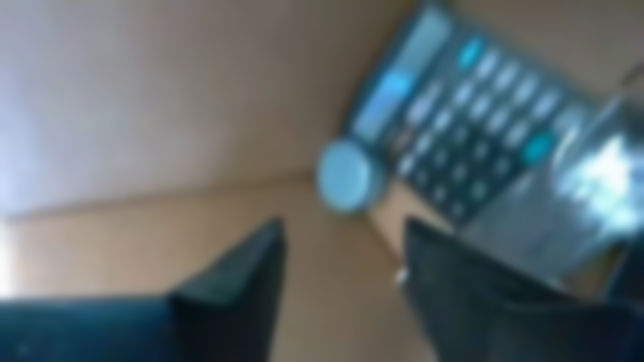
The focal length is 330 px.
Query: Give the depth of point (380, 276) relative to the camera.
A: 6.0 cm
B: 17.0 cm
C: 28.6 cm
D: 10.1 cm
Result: C
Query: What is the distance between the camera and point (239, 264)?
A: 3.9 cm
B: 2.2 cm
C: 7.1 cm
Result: C
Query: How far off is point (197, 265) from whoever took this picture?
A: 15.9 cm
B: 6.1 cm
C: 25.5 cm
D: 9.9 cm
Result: C
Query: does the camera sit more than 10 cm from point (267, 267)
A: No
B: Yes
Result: A
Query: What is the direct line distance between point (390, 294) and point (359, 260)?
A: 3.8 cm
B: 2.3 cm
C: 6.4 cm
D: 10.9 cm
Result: A
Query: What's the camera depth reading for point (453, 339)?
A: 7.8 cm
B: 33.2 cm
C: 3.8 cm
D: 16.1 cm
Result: A
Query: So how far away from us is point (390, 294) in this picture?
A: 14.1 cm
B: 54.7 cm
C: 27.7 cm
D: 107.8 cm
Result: C
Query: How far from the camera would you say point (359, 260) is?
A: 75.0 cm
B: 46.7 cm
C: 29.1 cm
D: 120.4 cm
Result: C
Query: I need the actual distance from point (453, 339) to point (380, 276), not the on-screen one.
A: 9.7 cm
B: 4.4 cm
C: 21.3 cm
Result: C
